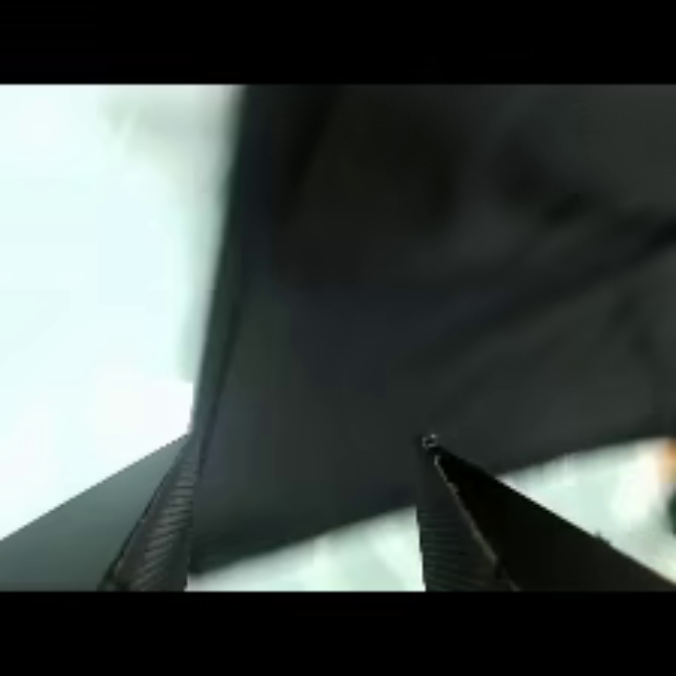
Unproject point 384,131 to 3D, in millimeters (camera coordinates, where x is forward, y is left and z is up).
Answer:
(225, -22, 68)

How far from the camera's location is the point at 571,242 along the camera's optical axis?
1.006 feet

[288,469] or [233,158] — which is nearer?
[233,158]

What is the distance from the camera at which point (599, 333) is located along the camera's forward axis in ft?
1.178

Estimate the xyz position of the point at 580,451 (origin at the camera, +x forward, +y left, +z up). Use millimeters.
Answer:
(423, -155, -59)

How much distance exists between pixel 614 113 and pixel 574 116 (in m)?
0.021

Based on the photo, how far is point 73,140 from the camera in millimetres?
179

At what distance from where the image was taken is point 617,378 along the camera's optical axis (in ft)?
1.296

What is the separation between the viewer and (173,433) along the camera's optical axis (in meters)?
0.250

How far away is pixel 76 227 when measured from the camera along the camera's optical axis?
19.2 cm

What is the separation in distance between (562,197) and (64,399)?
0.660ft

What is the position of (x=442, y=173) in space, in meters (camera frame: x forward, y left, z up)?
(0.247, -0.043, 0.060)

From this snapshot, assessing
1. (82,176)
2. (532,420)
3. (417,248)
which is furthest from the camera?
(532,420)

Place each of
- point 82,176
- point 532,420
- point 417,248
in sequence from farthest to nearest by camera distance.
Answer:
point 532,420
point 417,248
point 82,176

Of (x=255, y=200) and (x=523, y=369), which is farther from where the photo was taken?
(x=523, y=369)

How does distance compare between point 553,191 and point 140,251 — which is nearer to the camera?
point 140,251

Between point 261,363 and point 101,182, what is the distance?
89 mm

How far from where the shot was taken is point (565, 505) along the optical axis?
45.7 centimetres

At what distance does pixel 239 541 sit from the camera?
304 millimetres

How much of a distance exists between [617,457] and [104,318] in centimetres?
35.7

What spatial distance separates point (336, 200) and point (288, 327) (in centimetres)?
4.7

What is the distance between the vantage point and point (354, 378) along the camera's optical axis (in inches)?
11.13

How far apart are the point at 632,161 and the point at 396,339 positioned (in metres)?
0.123
